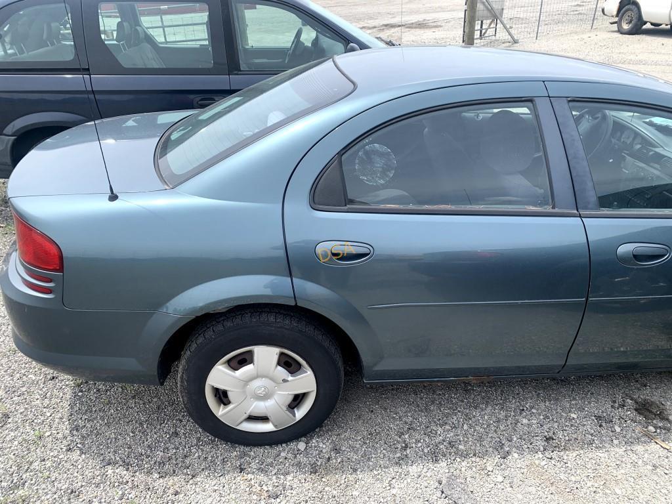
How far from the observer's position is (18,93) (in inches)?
166

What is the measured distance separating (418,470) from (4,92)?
3.87 metres

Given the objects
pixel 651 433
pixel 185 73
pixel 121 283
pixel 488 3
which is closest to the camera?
pixel 121 283

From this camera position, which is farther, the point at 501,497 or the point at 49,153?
the point at 49,153

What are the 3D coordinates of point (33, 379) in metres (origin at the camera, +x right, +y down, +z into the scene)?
(-1.53, 0.64, 2.93)

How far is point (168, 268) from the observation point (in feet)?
7.10

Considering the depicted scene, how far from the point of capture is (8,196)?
2344 millimetres

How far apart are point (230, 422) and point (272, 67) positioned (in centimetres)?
293

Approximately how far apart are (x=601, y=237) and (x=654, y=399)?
3.49ft

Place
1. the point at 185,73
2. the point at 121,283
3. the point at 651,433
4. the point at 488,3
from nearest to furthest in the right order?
the point at 121,283
the point at 651,433
the point at 185,73
the point at 488,3

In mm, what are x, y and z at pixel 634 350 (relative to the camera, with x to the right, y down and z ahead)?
(1328, 437, 2586)

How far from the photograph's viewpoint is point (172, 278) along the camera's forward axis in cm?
218

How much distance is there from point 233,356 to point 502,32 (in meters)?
13.9

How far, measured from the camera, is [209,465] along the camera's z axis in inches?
97.4

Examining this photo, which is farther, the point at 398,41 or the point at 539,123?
the point at 398,41

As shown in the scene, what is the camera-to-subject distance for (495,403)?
2.83 m

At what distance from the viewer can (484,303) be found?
7.71 feet

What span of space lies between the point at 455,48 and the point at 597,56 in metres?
9.68

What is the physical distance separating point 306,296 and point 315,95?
0.89 meters

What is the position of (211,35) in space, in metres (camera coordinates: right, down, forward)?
(-0.93, -1.61, 4.34)

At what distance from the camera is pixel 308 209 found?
7.21 feet

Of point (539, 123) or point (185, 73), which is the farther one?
point (185, 73)

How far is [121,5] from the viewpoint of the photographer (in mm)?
4312
